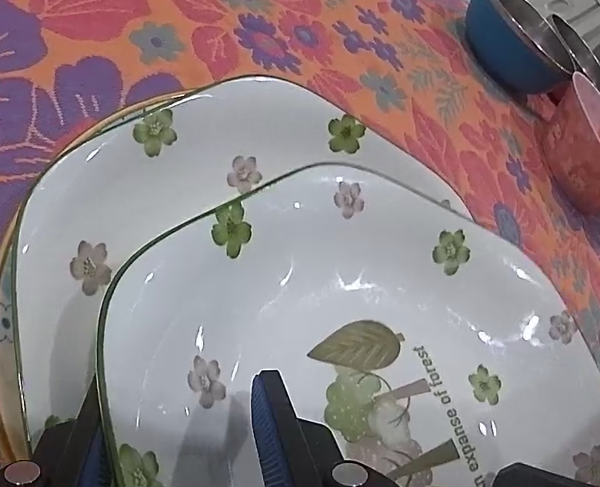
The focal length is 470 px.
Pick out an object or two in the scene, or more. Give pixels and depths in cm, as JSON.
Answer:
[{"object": "blue bowl", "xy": [509, 38], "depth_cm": 35.0}]

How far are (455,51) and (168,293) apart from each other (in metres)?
0.366

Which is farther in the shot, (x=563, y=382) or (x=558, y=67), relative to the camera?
(x=558, y=67)

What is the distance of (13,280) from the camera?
101mm

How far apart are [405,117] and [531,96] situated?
9.63 inches

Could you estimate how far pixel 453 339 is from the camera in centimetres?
18.3

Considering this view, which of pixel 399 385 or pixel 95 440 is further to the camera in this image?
pixel 399 385

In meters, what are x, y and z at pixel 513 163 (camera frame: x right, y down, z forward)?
(0.170, -0.062, 0.342)

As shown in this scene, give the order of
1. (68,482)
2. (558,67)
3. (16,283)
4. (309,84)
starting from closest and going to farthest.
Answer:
(68,482) < (16,283) < (309,84) < (558,67)

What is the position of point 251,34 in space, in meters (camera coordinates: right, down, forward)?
(-0.023, -0.119, 0.252)

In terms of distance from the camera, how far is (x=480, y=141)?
32.8 cm

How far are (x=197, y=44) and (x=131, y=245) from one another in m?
0.142

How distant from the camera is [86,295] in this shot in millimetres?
115

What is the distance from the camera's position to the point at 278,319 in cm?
15.2

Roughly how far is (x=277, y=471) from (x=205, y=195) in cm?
9.4

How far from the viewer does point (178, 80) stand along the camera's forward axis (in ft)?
0.689

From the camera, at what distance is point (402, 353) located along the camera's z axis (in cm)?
17.0

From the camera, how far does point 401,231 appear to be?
0.602ft
